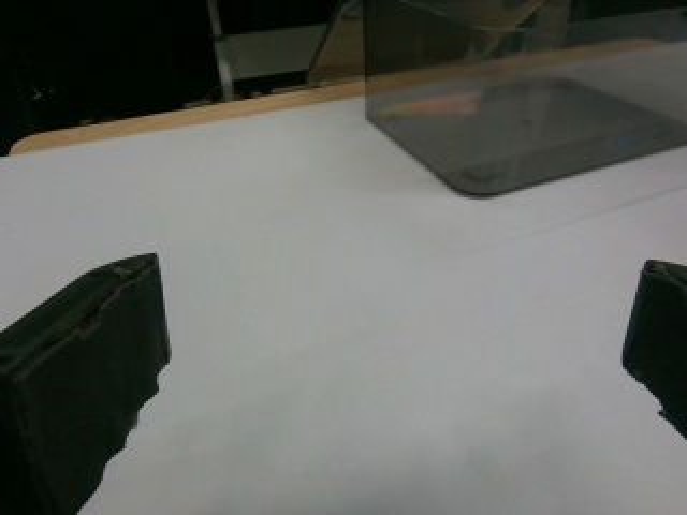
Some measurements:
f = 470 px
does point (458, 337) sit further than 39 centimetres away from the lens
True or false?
false
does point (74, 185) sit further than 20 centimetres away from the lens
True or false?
true
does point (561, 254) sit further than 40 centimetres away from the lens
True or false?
false
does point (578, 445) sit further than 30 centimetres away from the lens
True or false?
false
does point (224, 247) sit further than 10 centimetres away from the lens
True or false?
true
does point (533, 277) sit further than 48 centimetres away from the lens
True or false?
false
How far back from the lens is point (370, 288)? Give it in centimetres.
approximately 23.2 centimetres
